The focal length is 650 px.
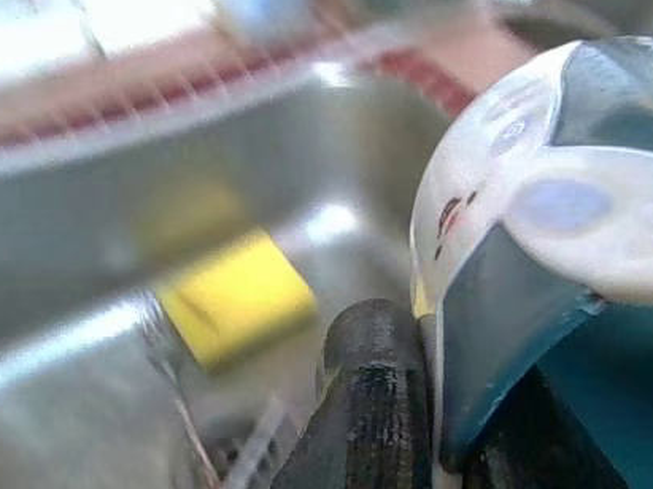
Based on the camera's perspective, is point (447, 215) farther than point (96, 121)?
No

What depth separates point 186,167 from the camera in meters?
0.418

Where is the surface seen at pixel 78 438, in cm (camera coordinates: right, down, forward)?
(-15.8, 12.5, 41.1)

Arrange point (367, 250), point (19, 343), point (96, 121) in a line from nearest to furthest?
point (96, 121)
point (19, 343)
point (367, 250)

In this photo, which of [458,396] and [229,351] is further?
[229,351]

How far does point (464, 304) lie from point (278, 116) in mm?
368

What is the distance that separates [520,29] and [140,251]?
12.56 inches

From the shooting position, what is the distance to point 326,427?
0.065 m

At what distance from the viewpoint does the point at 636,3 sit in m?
0.553

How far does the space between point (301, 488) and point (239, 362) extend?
0.390 meters

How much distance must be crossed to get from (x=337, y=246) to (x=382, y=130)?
0.102 metres

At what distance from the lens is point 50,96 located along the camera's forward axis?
40.4 centimetres

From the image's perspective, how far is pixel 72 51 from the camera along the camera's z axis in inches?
17.04

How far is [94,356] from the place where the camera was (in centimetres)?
44.5

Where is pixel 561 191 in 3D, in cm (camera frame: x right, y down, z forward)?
(2.6, -0.6, 6.8)

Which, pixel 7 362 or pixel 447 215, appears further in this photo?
pixel 7 362

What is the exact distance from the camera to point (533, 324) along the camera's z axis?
0.061 m

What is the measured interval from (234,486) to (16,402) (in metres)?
0.157

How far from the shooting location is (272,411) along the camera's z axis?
41.5 cm

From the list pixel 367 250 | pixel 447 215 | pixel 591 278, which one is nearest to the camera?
pixel 591 278

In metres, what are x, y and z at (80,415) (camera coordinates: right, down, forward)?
(-0.160, 0.112, 0.421)

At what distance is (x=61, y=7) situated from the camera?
0.415 meters
